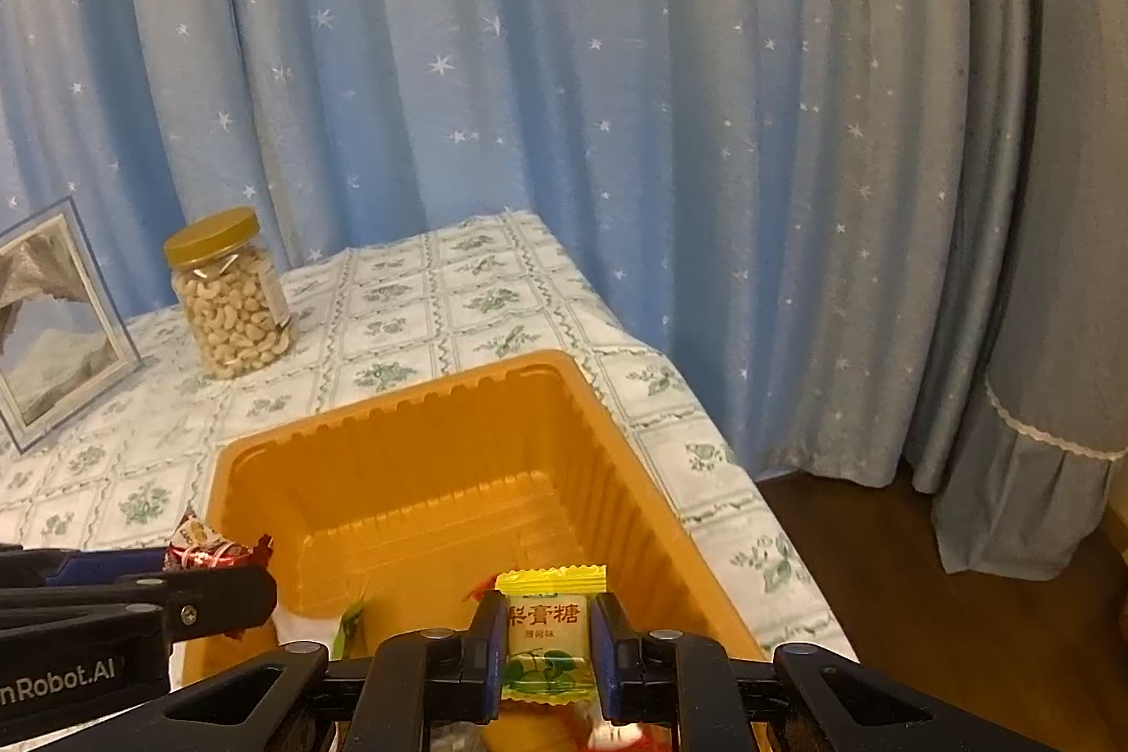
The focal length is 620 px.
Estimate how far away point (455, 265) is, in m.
0.624
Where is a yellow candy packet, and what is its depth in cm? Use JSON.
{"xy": [547, 665], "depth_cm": 13.2}
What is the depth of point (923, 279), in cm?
95.4
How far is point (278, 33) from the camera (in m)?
0.558
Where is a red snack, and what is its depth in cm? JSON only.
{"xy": [195, 546], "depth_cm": 16.3}
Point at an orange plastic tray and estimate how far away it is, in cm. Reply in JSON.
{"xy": [396, 501], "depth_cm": 35.2}
